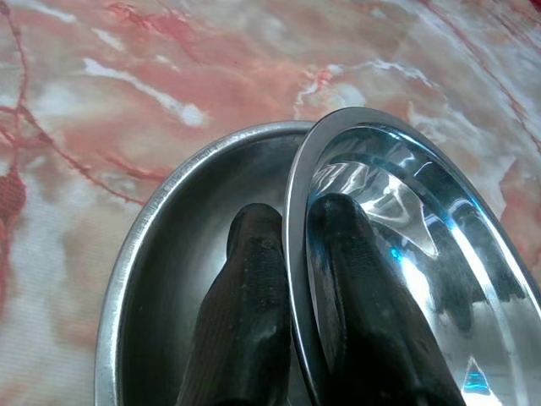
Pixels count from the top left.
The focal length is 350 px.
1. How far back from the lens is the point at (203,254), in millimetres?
136 millimetres
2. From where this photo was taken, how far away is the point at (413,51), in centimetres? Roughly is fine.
33 centimetres
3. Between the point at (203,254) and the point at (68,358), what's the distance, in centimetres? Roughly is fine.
5 centimetres
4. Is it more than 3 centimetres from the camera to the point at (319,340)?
Yes
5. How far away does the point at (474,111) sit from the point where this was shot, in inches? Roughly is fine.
12 inches
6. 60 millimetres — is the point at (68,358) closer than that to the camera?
No
